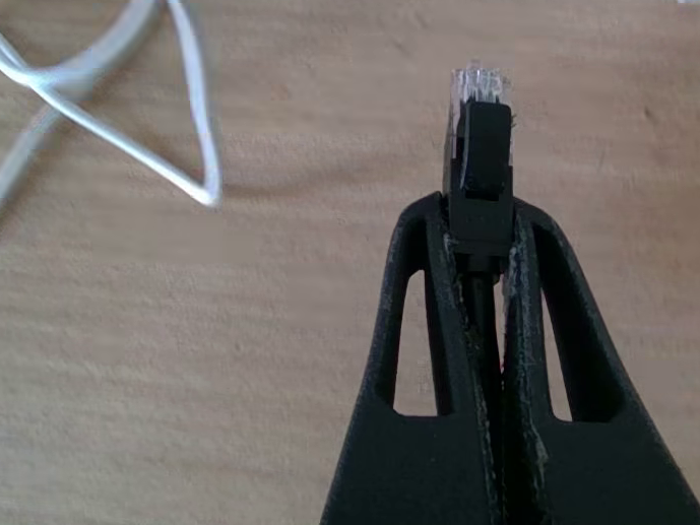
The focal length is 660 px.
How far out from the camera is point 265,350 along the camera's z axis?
161 mm

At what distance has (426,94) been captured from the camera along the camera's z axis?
0.163 metres

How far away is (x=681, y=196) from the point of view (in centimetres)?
15.2

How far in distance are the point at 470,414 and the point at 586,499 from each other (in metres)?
0.017

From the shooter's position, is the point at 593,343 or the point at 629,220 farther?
the point at 629,220

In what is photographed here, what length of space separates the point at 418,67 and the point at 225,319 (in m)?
0.078

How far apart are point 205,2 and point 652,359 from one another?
143 millimetres

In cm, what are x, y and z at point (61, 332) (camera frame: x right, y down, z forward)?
(-7.0, 1.7, 17.1)

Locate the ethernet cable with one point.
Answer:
(481, 147)

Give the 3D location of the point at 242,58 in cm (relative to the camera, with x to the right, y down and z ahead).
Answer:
(-2.7, -5.2, 17.2)

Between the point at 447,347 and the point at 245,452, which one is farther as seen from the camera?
the point at 245,452

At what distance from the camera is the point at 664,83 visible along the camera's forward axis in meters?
0.155

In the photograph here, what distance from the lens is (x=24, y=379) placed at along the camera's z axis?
170 millimetres

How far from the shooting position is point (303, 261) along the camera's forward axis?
0.163m

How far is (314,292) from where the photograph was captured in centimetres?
16.1

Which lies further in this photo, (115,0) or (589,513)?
(115,0)

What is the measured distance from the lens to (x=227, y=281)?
16.6 cm

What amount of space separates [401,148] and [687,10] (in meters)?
0.080
